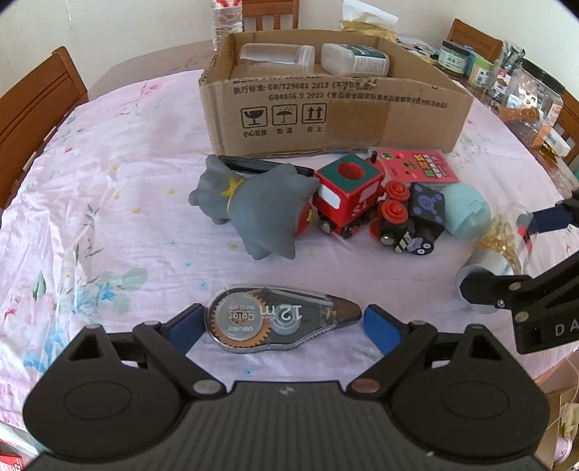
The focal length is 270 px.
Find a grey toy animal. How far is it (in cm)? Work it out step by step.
Location: (268, 208)
Opposite edges: (199, 181), (306, 225)
Size in the image = sqrt((306 - 199)^2 + (225 - 181)^2) = 116 px
True size ≈ 7.0 cm
Depth = focal length * true size / size in the image = 270 * 7.0 / 116 = 16.3 cm
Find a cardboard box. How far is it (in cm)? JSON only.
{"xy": [415, 107], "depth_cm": 19.5}
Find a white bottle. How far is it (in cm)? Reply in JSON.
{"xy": [340, 59], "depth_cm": 29.5}
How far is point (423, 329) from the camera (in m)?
0.09
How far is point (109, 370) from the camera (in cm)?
5.6
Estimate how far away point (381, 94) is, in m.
0.18
